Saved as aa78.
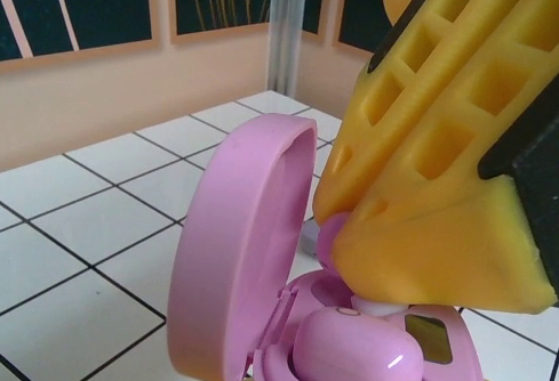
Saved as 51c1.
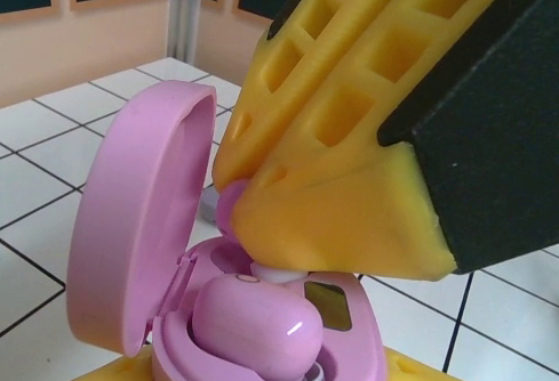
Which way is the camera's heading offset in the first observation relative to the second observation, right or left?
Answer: left
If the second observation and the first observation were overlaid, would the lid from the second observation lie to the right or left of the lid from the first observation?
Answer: left
